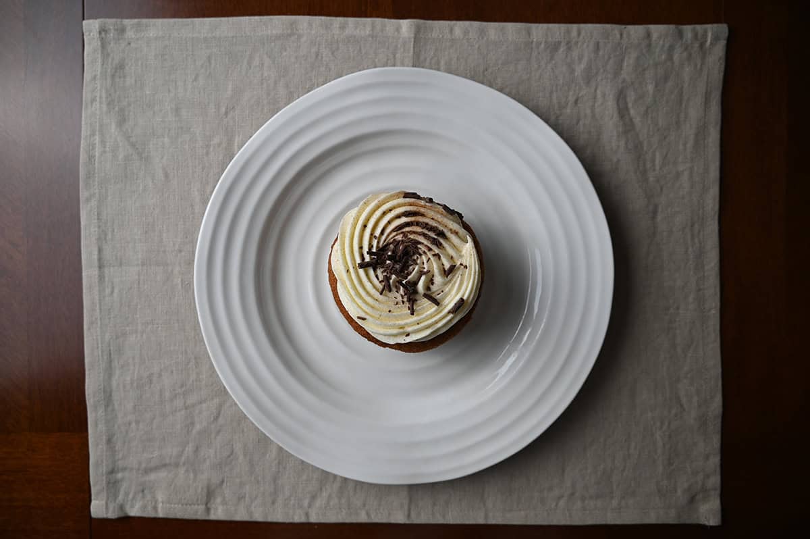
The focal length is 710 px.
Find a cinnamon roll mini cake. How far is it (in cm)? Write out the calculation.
Location: (405, 271)
Opposite edges: (372, 194), (437, 345)
Span in pixels = √((437 − 372)² + (345 − 194)²) = 164 px
Physical span ≈ 10.1 cm
Distance from the camera = focal length × physical span / span in pixels = 710 × 10.1 / 164 = 43.7 cm
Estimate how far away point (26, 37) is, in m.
0.494
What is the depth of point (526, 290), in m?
0.481
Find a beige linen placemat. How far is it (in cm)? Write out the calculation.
Location: (271, 65)
Opposite edges: (86, 250), (717, 279)
Span in pixels = √((717 − 86)² + (279 − 250)²) = 632 px
Physical span ≈ 43.6 cm
Distance from the camera = focal length × physical span / span in pixels = 710 × 43.6 / 632 = 49.0 cm
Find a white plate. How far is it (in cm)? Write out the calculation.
Location: (353, 372)
Opposite edges: (210, 352), (596, 203)
Span in pixels = √((596 − 210)² + (352 − 203)²) = 414 px
Physical span ≈ 27.7 cm
Distance from the camera = focal length × physical span / span in pixels = 710 × 27.7 / 414 = 47.5 cm
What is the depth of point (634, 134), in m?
0.489
